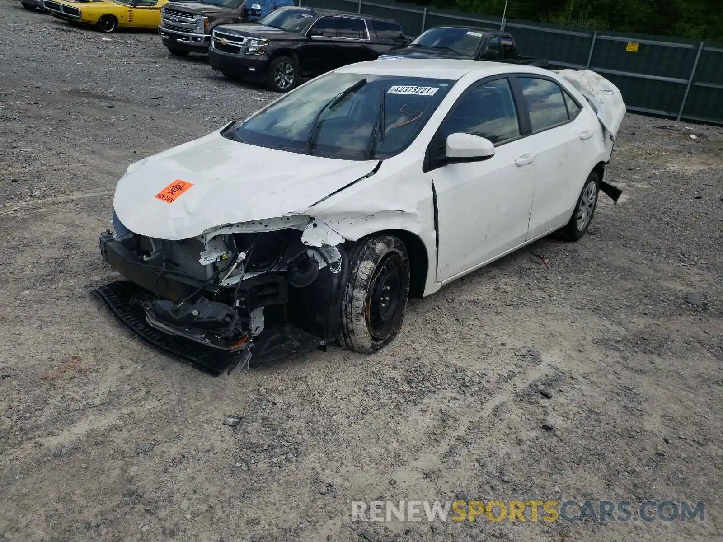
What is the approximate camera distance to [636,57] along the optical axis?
647 inches

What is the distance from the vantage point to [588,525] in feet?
9.64

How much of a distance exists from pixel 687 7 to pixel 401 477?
87.4ft

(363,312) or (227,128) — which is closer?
(363,312)

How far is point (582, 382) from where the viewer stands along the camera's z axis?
406 cm

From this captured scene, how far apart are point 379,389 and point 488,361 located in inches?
32.9

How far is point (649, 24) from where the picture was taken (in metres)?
24.6

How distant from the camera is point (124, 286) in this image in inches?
180

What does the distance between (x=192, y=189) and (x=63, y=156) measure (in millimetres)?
5009

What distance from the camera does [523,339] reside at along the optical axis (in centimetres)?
455

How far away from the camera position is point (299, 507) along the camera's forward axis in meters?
2.93

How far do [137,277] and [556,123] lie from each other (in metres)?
3.77

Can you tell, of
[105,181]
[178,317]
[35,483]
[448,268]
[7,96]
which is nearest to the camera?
[35,483]

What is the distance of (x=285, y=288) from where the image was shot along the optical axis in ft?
12.4

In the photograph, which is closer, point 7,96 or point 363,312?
point 363,312

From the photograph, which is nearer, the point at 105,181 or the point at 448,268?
the point at 448,268

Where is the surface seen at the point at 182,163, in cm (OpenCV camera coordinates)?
(-119, -71, 424)

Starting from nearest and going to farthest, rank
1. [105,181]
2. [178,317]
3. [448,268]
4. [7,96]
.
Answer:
[178,317], [448,268], [105,181], [7,96]

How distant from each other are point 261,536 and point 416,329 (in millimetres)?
2138

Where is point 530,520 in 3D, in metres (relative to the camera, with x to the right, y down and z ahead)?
(0.78, 1.15, 2.94)

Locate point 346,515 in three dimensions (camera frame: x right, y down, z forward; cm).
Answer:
(-7, 111, 291)

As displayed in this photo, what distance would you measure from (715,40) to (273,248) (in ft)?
78.5

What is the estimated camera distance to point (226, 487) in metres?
3.01
